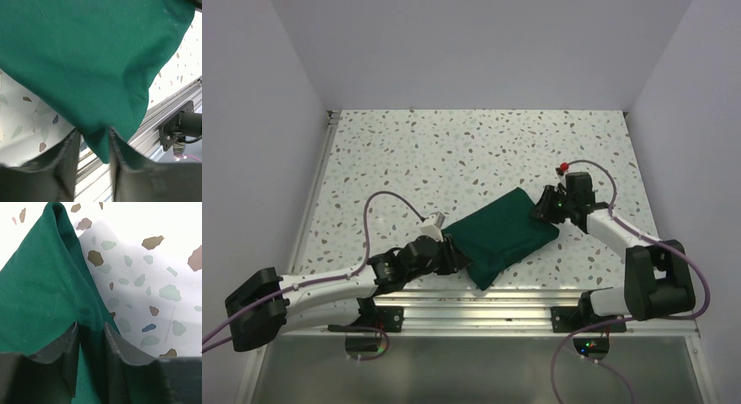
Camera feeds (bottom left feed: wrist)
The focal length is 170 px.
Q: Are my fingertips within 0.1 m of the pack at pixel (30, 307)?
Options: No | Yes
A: Yes
